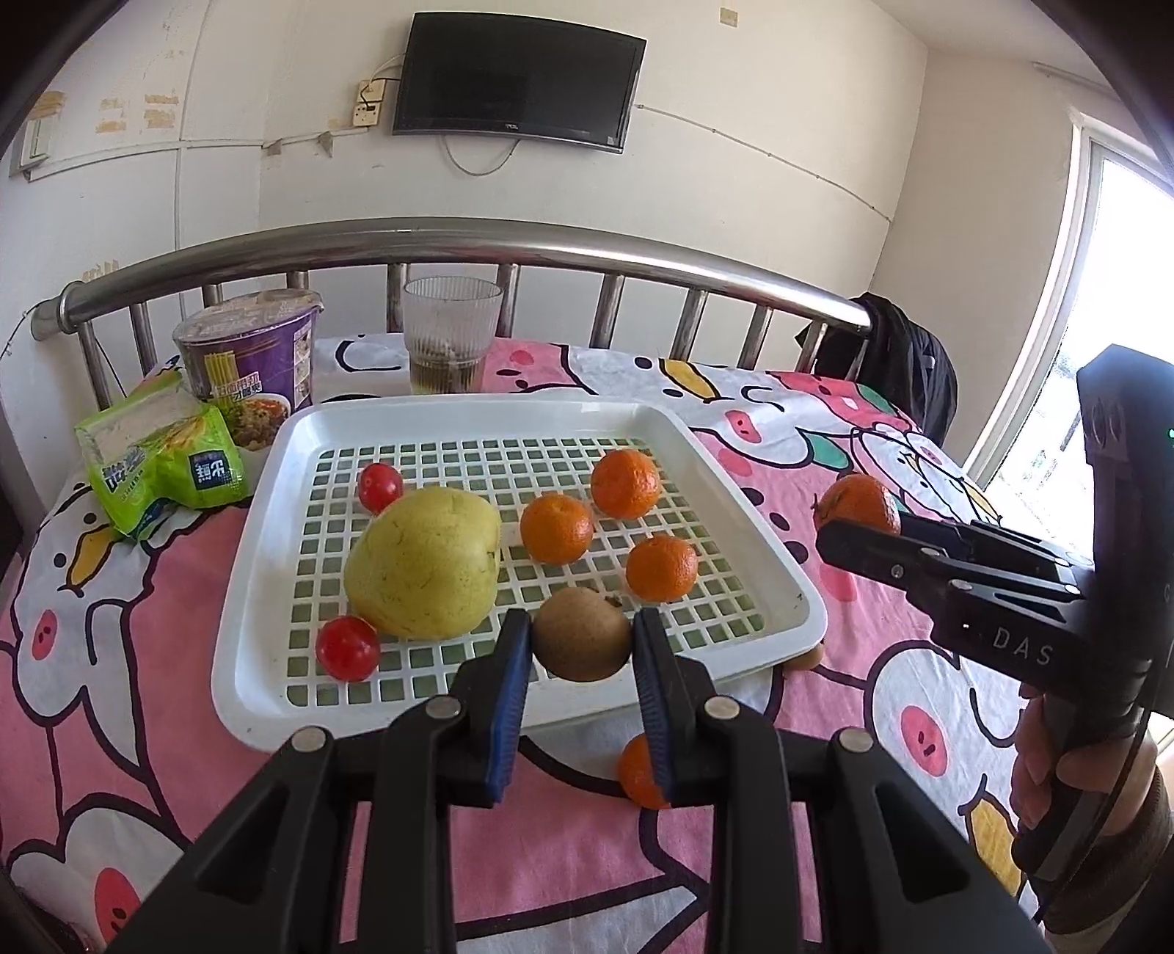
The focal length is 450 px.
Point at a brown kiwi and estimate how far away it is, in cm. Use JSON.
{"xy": [580, 634], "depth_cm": 11.2}
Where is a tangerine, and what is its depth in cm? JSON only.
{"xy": [625, 481], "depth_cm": 27.3}
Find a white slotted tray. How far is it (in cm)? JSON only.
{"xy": [752, 610], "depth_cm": 25.7}
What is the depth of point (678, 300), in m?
1.632
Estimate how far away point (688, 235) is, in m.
1.461
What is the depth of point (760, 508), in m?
0.361
